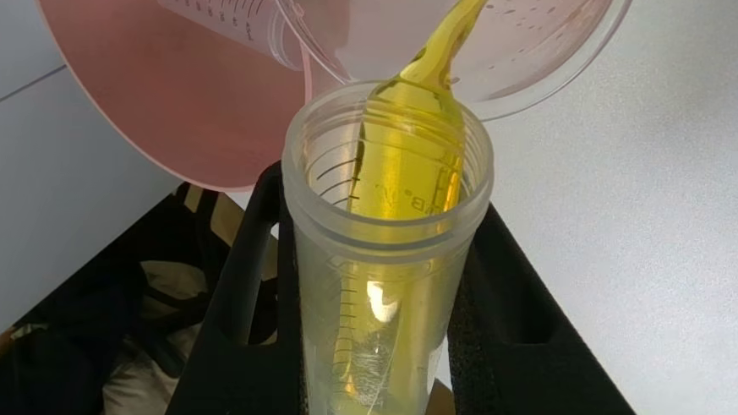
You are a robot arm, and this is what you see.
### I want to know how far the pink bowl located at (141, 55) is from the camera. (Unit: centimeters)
around 26.4 centimeters

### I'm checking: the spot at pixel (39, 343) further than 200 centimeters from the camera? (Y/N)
N

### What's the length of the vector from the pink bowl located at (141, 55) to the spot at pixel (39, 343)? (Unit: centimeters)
around 67.8 centimeters

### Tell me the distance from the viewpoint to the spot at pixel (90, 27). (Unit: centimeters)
around 24.6 centimeters

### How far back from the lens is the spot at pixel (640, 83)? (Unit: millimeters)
around 208 millimeters

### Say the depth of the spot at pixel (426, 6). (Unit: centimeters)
around 23.1 centimeters

